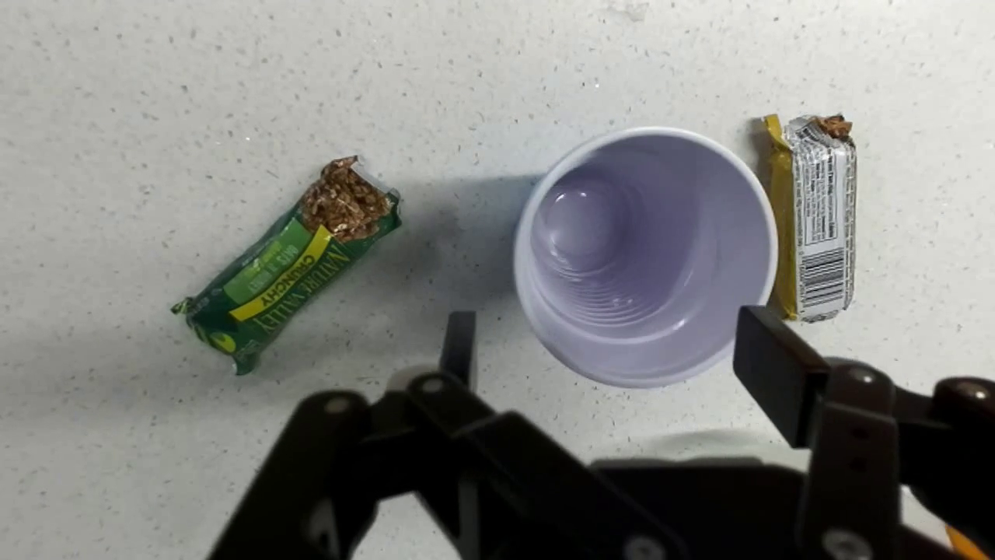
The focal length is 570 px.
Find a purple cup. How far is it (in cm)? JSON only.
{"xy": [653, 242], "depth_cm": 28.7}
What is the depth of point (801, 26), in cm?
30.5
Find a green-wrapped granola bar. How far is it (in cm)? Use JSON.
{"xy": [284, 272], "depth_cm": 28.0}
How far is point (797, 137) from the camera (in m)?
0.310
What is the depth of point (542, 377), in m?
0.346
